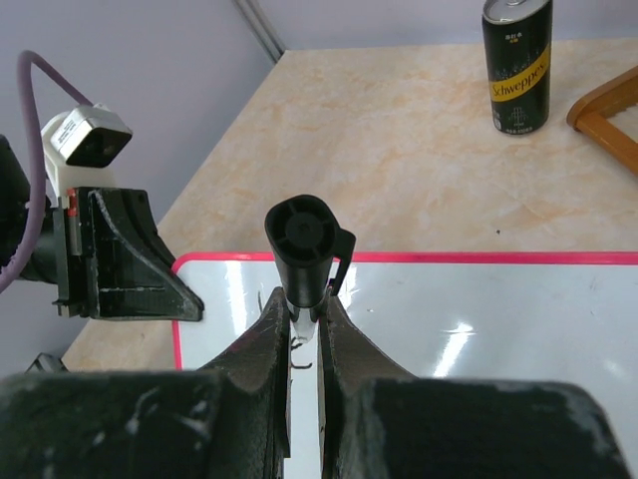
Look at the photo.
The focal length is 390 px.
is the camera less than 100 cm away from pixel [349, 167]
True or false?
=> True.
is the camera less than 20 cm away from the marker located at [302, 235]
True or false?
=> True.
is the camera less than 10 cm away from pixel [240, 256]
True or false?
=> False.
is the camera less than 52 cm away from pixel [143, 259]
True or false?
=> True.
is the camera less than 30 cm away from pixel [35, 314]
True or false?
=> False.
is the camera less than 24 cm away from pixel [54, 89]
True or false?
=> False.
